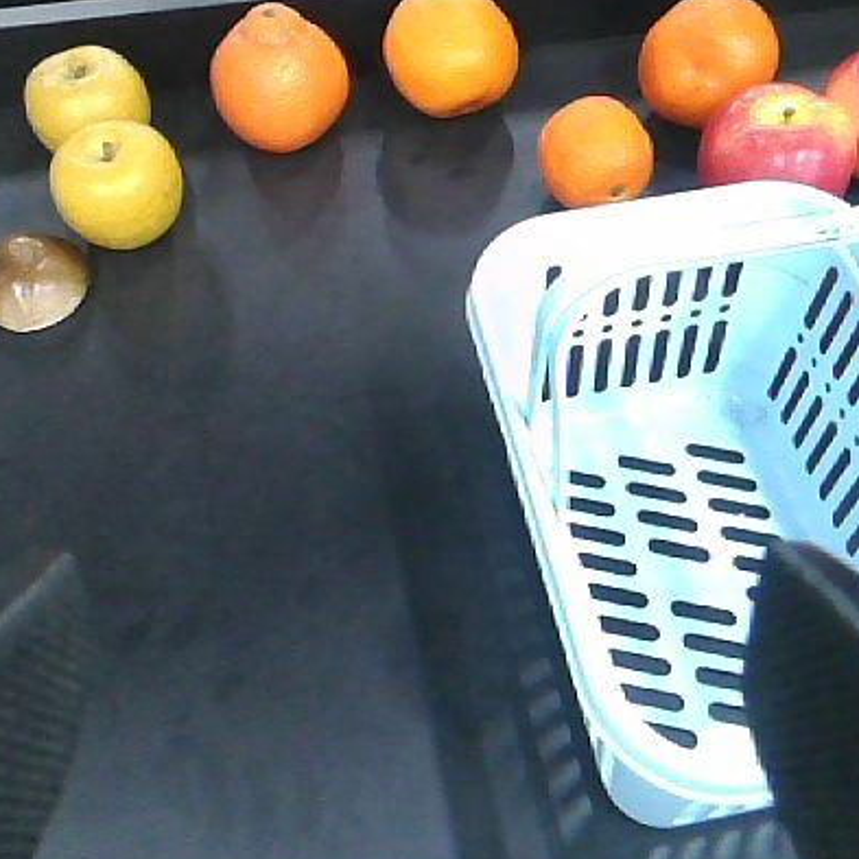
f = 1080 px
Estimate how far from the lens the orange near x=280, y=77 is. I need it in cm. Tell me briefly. In this image, the depth of the orange near x=280, y=77 is roughly 71 centimeters.
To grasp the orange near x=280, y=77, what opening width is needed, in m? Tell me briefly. Measured across, the orange near x=280, y=77 comes to 0.09 meters.
